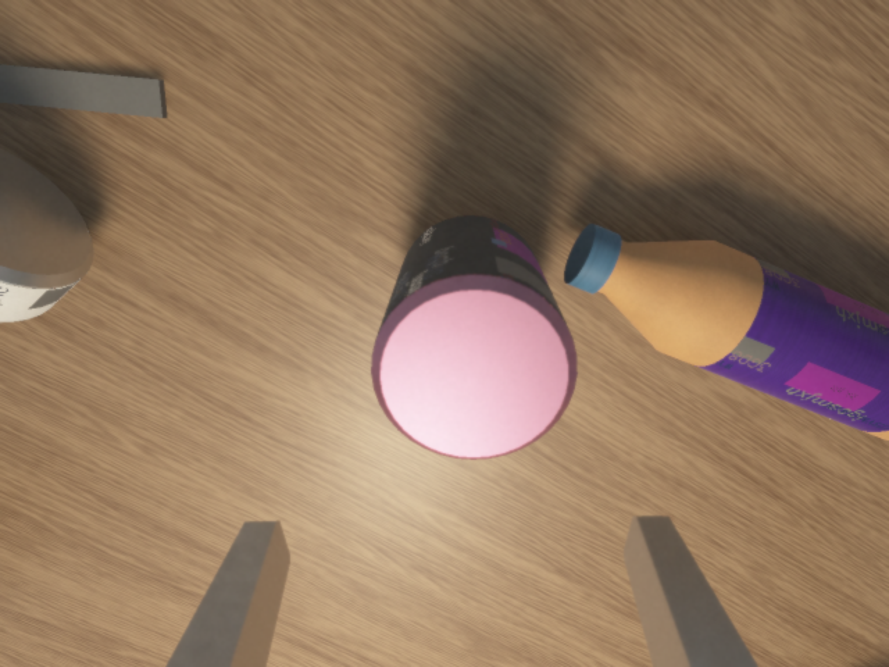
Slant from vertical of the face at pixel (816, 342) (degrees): 74 degrees
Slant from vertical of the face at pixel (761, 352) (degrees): 79 degrees
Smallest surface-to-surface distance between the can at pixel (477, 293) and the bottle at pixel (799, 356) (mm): 9 millimeters
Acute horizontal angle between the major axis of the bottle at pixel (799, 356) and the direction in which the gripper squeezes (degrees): 23 degrees
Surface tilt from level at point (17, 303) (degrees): 62 degrees
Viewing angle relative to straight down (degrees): 23 degrees
